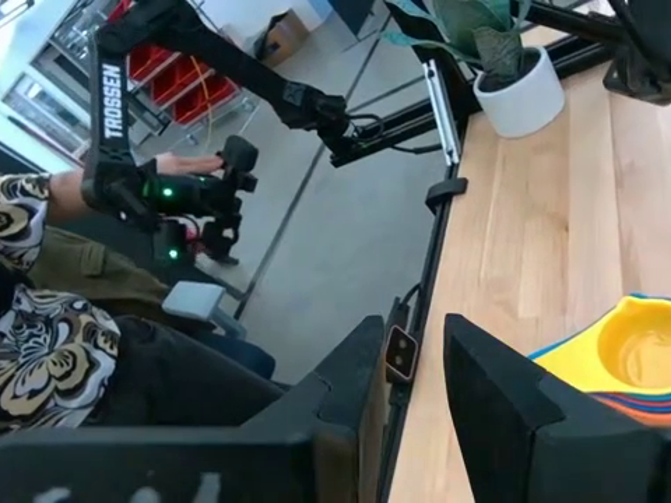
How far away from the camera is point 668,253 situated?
35.8cm

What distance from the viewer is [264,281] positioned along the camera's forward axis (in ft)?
8.543

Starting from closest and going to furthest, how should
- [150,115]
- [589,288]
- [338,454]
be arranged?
[338,454], [589,288], [150,115]

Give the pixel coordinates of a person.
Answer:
[16,292]

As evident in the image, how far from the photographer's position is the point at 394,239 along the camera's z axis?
2081 mm

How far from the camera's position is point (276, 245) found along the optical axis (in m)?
2.806

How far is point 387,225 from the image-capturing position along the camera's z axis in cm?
218.7

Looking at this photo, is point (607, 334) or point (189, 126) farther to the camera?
point (189, 126)

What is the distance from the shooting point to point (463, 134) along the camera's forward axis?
67.1 cm

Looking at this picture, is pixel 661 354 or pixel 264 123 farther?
pixel 264 123

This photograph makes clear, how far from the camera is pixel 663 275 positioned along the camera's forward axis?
13.78 inches

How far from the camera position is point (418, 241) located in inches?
77.19

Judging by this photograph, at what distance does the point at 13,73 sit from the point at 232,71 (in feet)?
16.466

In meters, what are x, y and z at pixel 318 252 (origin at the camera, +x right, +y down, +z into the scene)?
(-0.088, 0.005, 2.437)

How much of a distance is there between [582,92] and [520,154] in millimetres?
114

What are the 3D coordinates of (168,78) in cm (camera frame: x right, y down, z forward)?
(-187.1, -194.7, 528.0)

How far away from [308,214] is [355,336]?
272.0 centimetres

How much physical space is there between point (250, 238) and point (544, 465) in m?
3.104
